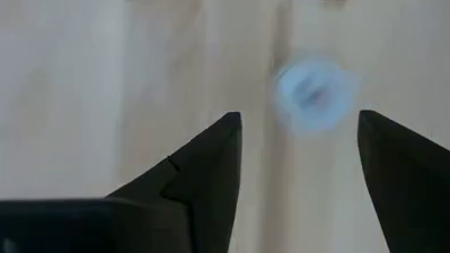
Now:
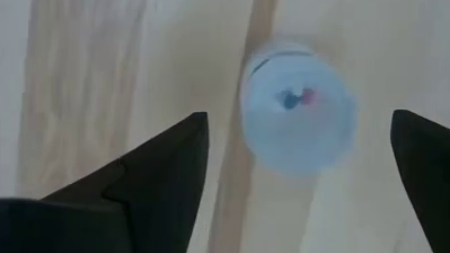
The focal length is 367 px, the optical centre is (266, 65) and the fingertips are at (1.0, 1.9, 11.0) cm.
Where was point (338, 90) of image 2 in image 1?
[341, 92]
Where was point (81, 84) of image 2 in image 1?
[160, 101]
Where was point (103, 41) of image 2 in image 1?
[172, 71]
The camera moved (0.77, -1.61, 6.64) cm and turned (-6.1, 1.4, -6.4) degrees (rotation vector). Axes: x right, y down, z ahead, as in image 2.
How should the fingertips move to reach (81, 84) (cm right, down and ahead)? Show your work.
Match in image 1: (160, 101)
Lens distortion: small
Without the rotation = (160, 101) rotated by (6.1, -1.4, 6.4) degrees = (149, 49)
Disparity in x = 149 − 81 = 68 px
Pixels from centre = 149 − 266 = -117 px
Depth = (focal length × move right − pixels from centre × move ahead) ÷ disparity = (367 × 0.77 − (-117) × 6.64) ÷ 68 = (282.59 − (-776.88)) ÷ 68 = 1059.47 ÷ 68 = 15.6 cm
Right of the camera = (x − centre x) × depth ÷ focal length = (81 − 266) × 15.6 ÷ 367 = -7.9 cm
Down from the camera = (y − centre y) × depth ÷ focal length = (84 − 65) × 15.6 ÷ 367 = 0.8 cm
From the fingertips = (right, down, depth) − fingertips = (-7.9, 0.8, 15.6) − (1.0, 1.9, 11.0) = (-8.9, -1.1, 4.6) cm
If I closed now, would that point be between the fingertips? no
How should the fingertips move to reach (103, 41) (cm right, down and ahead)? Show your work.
Match in image 1: (172, 71)
Lens distortion: small
Without the rotation = (172, 71) rotated by (6.1, -1.4, 6.4) degrees = (164, 21)
Disparity in x = 164 − 103 = 61 px
Pixels from centre = 164 − 266 = -102 px
Depth = (focal length × move right − pixels from centre × move ahead) ÷ disparity = (367 × 0.77 − (-102) × 6.64) ÷ 61 = (282.59 − (-677.28)) ÷ 61 = 959.87 ÷ 61 = 15.7 cm
Right of the camera = (x − centre x) × depth ÷ focal length = (103 − 266) × 15.7 ÷ 367 = -7.0 cm
Down from the camera = (y − centre y) × depth ÷ focal length = (41 − 65) × 15.7 ÷ 367 = -1.0 cm
From the fingertips = (right, down, depth) − fingertips = (-7.0, -1.0, 15.7) − (1.0, 1.9, 11.0) = (-8.0, -2.9, 4.7) cm
If I closed now, would that point be between the fingertips? no
